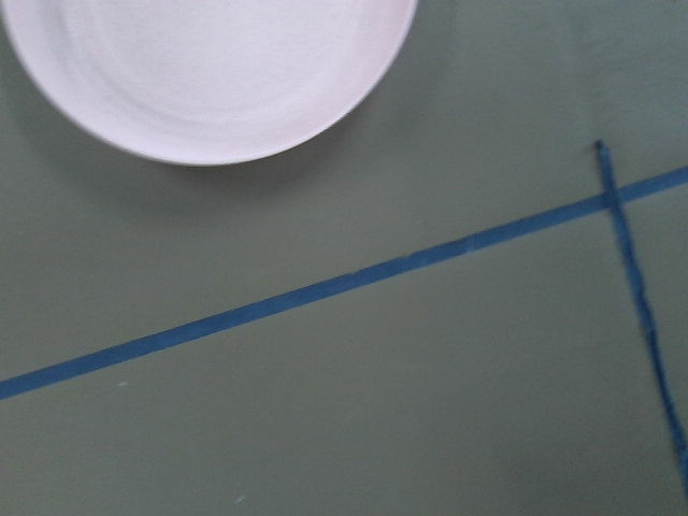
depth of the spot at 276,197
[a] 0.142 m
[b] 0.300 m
b
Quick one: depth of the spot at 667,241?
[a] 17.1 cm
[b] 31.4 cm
b
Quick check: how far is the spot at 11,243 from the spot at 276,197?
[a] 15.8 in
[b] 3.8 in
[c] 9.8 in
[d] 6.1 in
d
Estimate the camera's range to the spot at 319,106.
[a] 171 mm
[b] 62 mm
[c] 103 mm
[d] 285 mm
d
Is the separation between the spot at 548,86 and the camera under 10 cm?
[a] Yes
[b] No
b
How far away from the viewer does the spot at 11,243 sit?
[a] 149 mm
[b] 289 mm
b
